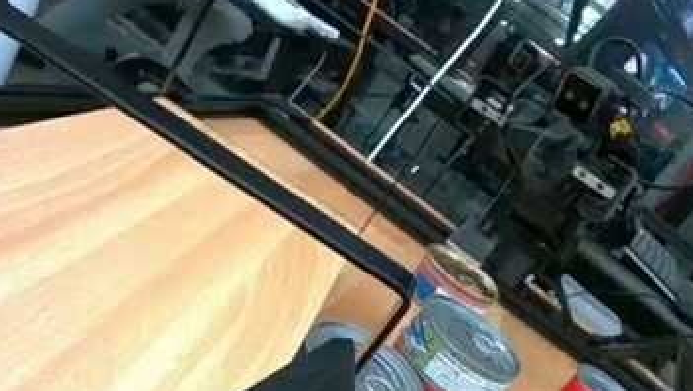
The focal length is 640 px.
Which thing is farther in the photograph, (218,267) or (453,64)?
(453,64)

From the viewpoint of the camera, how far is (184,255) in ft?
1.195

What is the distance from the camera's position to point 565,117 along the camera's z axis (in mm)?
580

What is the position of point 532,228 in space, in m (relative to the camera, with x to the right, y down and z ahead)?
(0.219, 0.038, 0.733)

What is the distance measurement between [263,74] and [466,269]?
1573mm

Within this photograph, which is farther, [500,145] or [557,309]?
[557,309]

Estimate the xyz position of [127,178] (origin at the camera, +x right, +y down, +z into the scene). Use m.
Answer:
(-0.126, -0.009, 0.400)

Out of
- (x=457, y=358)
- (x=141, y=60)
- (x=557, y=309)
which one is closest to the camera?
(x=457, y=358)

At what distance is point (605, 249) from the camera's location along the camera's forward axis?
0.988 meters

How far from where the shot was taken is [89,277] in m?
0.304

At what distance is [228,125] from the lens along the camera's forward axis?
71.4cm

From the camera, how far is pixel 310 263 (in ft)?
1.447

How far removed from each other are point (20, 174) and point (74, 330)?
109mm

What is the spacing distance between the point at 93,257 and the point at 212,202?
0.409 feet

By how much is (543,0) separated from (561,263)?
2413mm

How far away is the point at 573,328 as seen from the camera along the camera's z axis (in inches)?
29.42

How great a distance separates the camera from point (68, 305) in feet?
0.923

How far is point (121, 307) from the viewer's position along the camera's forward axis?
0.298 metres

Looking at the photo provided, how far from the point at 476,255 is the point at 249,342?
0.477 metres

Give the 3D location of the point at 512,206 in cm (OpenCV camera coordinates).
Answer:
(19.9, 1.3, 75.0)

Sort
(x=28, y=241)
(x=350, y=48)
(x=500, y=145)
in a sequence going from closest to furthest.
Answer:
(x=28, y=241) → (x=500, y=145) → (x=350, y=48)

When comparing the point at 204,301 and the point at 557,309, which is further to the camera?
the point at 557,309

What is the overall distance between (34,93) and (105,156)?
0.116 meters
